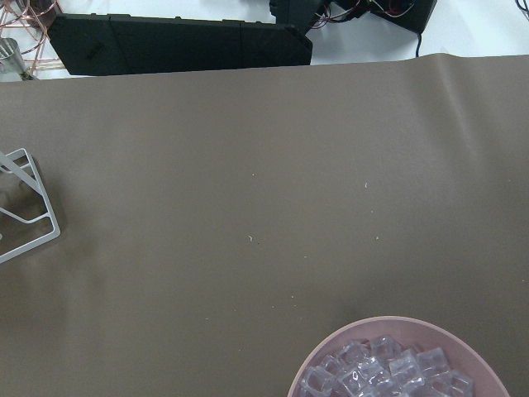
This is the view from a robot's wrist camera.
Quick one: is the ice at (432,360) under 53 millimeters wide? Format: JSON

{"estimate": true}

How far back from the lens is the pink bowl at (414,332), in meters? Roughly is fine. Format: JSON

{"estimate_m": 0.36}

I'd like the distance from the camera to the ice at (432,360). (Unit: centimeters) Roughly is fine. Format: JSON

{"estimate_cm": 36}

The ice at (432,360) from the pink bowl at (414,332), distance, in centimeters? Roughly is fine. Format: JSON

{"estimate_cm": 3}

